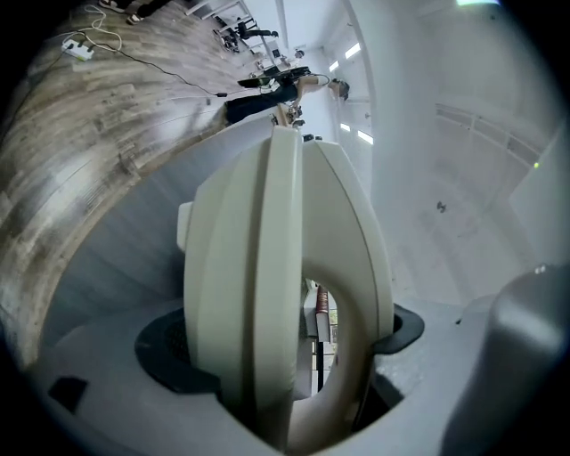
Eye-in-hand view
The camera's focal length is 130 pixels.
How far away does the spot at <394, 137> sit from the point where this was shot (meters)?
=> About 1.727 m
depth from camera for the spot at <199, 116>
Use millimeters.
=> About 960 mm
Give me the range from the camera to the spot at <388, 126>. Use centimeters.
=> About 160.6 cm
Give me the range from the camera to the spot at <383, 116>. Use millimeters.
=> About 1516 mm
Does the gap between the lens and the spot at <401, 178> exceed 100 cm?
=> Yes
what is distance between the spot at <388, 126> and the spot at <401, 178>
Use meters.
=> About 1.226 m
